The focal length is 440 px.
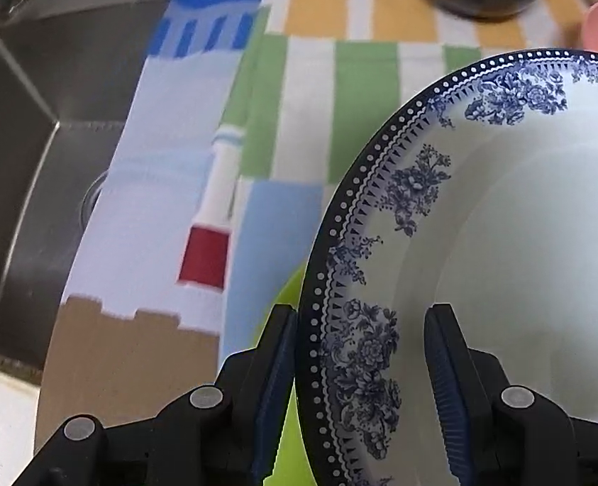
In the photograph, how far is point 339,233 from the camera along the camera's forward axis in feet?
0.400

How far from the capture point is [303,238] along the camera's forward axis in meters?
0.220

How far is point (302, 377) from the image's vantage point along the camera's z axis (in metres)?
0.112

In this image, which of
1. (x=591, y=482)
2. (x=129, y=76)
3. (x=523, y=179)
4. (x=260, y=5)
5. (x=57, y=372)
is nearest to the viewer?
(x=591, y=482)

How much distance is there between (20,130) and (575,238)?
23.60 inches

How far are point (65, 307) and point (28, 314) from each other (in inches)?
11.60

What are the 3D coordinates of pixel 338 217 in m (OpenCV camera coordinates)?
(0.011, -0.007, 0.123)

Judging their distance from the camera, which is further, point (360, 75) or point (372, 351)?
point (360, 75)

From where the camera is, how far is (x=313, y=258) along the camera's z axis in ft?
0.398

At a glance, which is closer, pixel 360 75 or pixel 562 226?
pixel 562 226

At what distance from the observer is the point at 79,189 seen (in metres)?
0.505

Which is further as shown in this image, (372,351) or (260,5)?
(260,5)

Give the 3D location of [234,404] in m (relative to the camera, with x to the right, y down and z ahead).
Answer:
(-0.013, 0.032, 0.082)

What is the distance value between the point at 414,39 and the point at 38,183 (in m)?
0.503

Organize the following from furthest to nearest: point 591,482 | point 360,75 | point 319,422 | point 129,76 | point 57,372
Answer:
point 129,76 → point 360,75 → point 57,372 → point 319,422 → point 591,482

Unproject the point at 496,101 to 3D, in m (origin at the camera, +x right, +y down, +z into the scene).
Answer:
(0.065, -0.047, 0.130)

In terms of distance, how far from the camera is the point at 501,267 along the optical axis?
125mm

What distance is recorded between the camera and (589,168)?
0.425 ft

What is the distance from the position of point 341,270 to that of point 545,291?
0.066 m

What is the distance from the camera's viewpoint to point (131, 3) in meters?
0.350

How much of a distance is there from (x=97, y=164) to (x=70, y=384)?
0.377 m

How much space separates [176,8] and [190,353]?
26.3 centimetres

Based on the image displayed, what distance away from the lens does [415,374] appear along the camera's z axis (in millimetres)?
119
